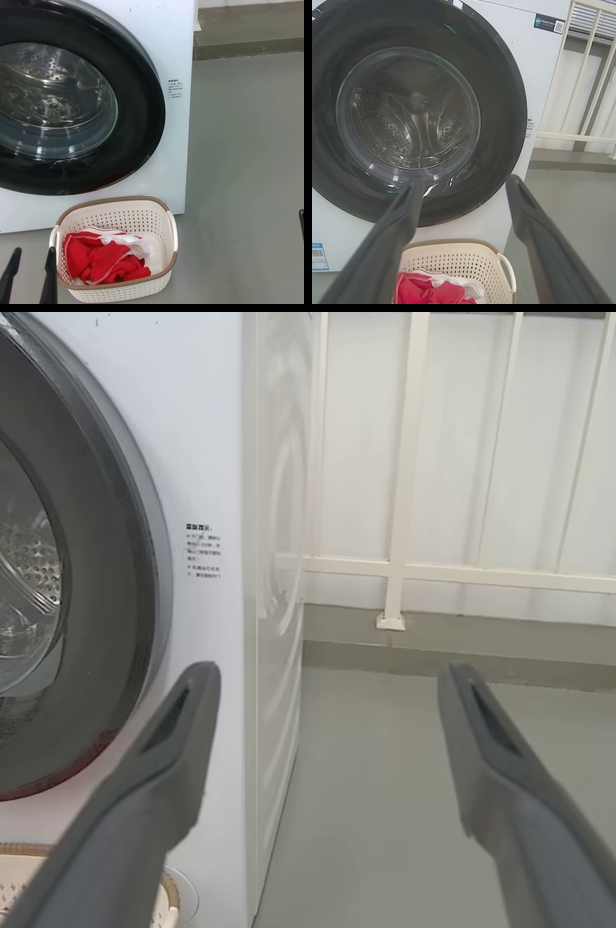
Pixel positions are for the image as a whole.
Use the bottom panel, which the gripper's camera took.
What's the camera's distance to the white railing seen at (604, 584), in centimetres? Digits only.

136.2

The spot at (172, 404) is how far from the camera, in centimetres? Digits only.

43.5

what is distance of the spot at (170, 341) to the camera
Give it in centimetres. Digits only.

41.9

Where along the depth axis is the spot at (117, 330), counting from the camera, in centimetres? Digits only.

42.2

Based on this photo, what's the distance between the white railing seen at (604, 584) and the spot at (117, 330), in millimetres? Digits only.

1295

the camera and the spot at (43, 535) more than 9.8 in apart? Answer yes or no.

yes

